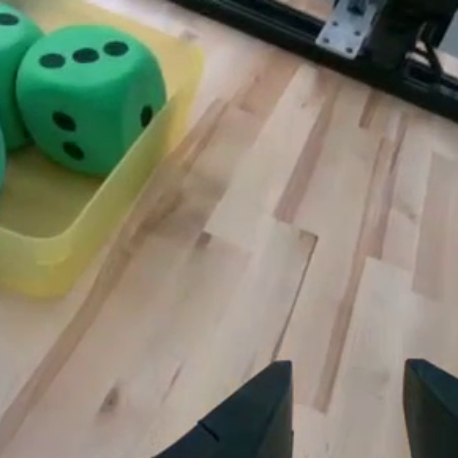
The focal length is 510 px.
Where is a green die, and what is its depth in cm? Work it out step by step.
Pixel: (89, 73)
Endpoints: (41, 147), (128, 37)
Span in the image = sqrt((128 - 41)**2 + (147 - 37)**2) = 140 px
Physical span ~ 10.1 cm
Depth = focal length * physical span / span in the image = 510 * 10.1 / 140 = 36.8 cm
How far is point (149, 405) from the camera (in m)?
0.300
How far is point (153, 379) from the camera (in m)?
0.311
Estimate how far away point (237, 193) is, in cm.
43.3
